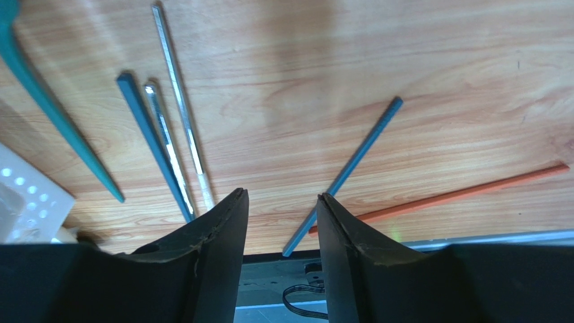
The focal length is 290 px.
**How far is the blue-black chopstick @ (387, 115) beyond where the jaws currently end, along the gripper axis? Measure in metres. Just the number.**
0.042

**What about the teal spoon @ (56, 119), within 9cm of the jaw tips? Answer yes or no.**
no

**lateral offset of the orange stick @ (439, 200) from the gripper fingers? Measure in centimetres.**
12.0 to the right

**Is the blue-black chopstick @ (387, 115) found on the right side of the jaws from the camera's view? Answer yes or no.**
yes

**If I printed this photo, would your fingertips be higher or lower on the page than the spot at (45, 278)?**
higher

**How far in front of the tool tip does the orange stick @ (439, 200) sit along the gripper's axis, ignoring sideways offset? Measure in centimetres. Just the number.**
3.4

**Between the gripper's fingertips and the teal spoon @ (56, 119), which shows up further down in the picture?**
the gripper's fingertips

